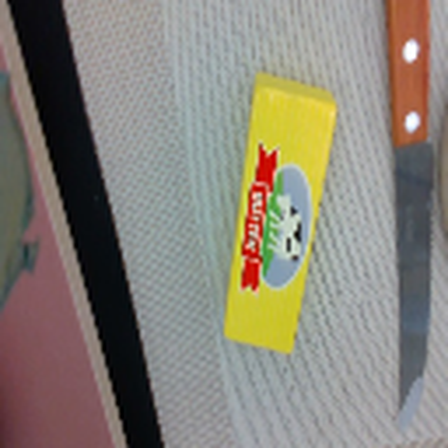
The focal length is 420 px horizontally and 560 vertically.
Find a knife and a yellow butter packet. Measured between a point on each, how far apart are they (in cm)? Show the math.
Knife: at (407, 22), depth: about 18.3 cm
Yellow butter packet: at (292, 124), depth: about 19.7 cm
Offset across the image: about 5.5 cm
Depth offset = 19.7 - 18.3 = 1.4 cm
Straight-line distance = sqrt(offset across the image^2 + depth offset^2) = sqrt(5.5^2 + 1.4^2) = 5.7 cm
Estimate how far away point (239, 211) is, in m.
0.210
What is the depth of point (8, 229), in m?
0.196
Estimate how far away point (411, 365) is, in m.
0.234
